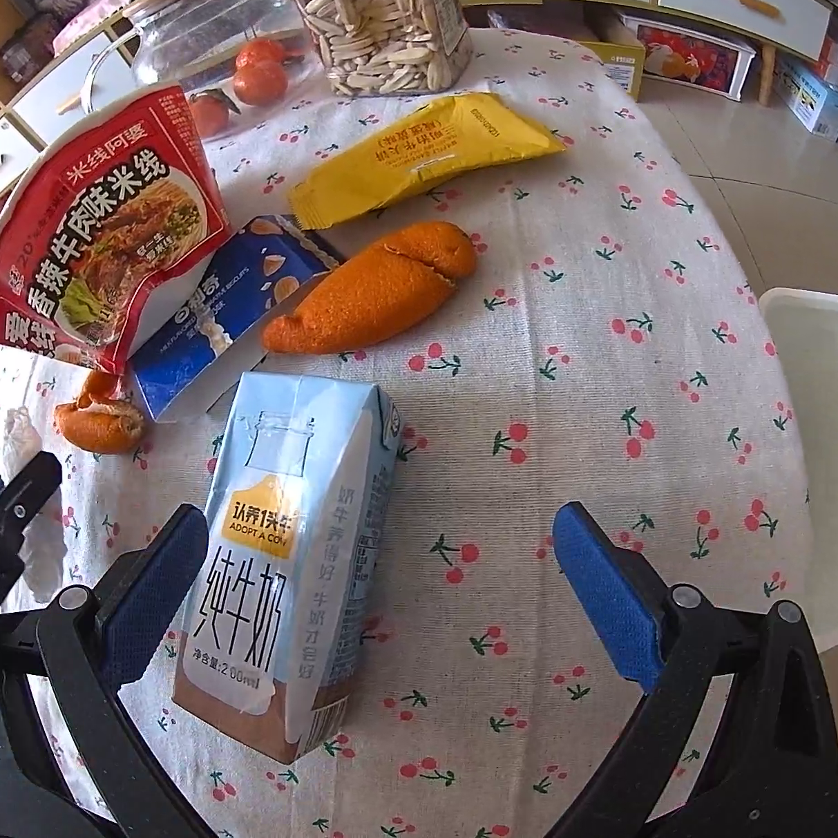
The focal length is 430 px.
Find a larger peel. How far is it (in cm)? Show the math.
Pixel: (376, 293)
Edge pixels: (295, 354), (465, 233)
Size in pixels = √((465 − 295)² + (354 − 233)²) = 209 px
Real size ≈ 7.8 cm
Distance from the camera = focal length × real size / size in pixels = 430 × 7.8 / 209 = 16.0 cm
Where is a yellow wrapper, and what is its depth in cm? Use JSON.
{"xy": [424, 154], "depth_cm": 18.0}
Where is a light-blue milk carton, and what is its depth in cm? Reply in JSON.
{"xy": [280, 541], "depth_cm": 11.2}
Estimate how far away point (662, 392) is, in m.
0.132
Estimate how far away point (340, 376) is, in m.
0.163
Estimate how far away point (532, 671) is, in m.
0.109
